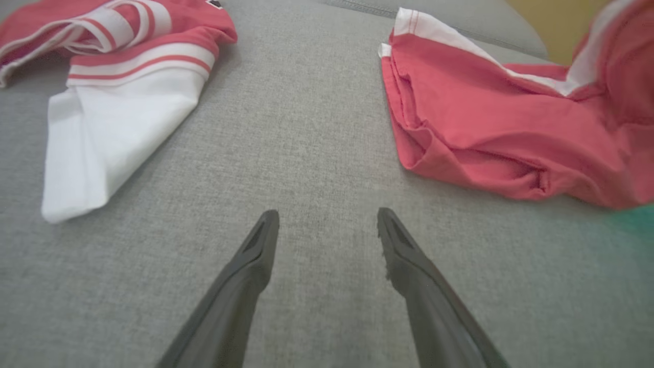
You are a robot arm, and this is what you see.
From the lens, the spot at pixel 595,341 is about 12 cm away.
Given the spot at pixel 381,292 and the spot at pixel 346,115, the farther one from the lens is the spot at pixel 346,115.
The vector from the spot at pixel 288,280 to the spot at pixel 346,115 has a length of 12 cm.
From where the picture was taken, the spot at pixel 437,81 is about 20 cm away.
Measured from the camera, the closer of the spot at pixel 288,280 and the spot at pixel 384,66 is the spot at pixel 288,280.
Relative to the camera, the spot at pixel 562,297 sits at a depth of 13 cm.
